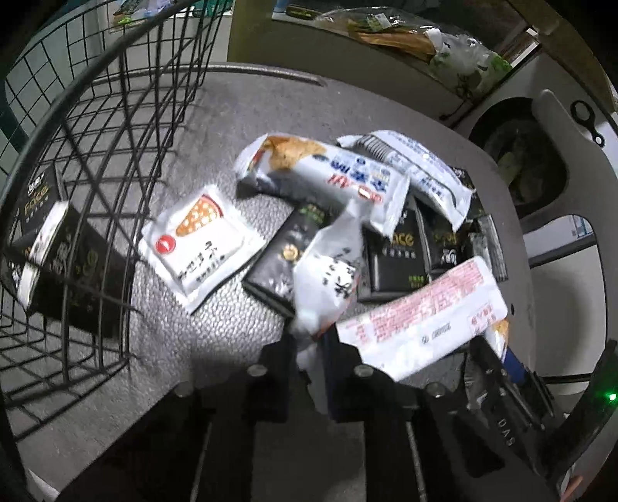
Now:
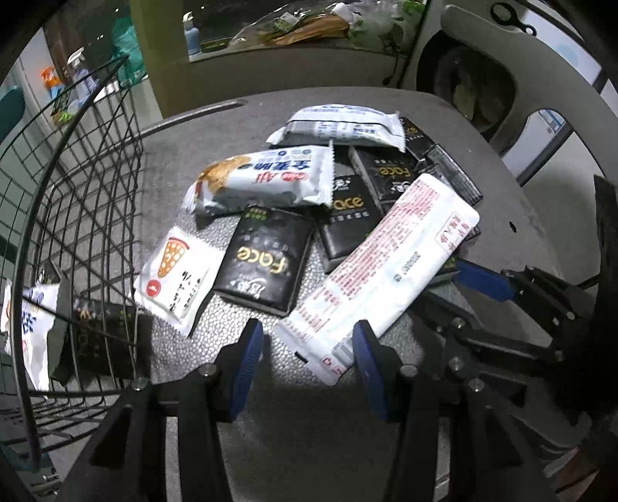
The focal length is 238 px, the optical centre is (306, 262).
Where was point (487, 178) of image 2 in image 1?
[509, 256]
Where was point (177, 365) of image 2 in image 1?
[166, 339]
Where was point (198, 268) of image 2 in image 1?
[226, 244]
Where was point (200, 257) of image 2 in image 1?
[233, 232]
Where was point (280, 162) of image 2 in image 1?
[358, 171]
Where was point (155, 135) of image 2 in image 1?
[219, 74]
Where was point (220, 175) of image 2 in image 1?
[290, 154]
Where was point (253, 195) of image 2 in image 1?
[316, 191]
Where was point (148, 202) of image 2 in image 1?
[189, 143]
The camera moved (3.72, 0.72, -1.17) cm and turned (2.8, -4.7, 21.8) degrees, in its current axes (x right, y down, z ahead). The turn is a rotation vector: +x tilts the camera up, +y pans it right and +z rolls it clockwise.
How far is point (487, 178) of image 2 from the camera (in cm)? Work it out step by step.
Same point in image 1: (509, 256)
Lens distortion: too large to triangulate
Estimated depth ≈ 22.5 cm
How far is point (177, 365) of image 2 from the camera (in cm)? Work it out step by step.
Same point in image 1: (166, 339)
Lens distortion: too large to triangulate
Estimated depth ≈ 13.0 cm
